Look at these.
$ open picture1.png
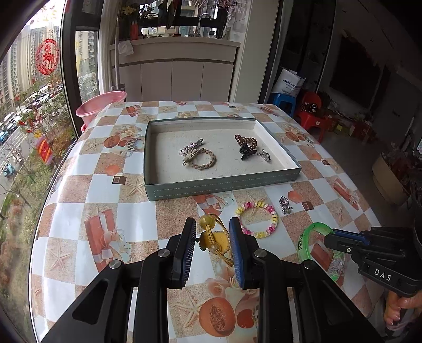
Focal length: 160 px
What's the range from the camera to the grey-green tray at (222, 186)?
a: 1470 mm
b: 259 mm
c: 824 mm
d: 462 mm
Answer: b
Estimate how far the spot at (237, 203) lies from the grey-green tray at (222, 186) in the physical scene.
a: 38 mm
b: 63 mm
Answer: a
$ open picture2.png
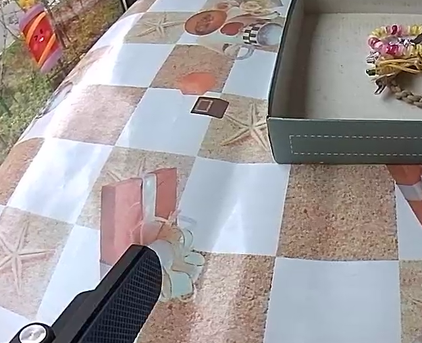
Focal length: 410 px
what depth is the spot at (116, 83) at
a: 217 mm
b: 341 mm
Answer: b
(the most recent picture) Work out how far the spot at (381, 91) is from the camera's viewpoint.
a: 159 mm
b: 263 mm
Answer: b
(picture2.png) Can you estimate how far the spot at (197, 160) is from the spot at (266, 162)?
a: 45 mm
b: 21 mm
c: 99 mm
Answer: a
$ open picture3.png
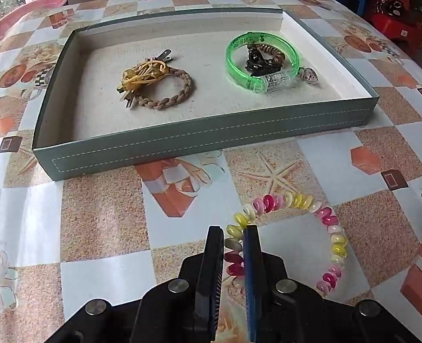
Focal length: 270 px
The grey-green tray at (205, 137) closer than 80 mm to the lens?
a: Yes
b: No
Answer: b
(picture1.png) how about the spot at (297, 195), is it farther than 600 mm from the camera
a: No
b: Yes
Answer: a
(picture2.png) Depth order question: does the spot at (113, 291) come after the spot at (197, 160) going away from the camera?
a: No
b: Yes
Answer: a
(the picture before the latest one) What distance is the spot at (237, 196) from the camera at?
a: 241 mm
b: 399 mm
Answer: a
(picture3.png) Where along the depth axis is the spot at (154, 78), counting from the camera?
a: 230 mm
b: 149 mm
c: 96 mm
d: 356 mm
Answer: a
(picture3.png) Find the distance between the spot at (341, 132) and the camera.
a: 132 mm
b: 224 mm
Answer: b
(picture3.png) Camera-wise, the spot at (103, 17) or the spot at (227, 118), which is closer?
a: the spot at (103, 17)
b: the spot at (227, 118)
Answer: b
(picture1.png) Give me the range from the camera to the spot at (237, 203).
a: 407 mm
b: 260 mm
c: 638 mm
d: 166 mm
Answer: b
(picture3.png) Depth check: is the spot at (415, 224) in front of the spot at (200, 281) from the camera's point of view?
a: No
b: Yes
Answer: a
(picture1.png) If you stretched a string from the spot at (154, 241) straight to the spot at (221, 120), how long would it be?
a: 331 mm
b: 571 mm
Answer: a
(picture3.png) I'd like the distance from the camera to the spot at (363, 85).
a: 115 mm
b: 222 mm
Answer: b
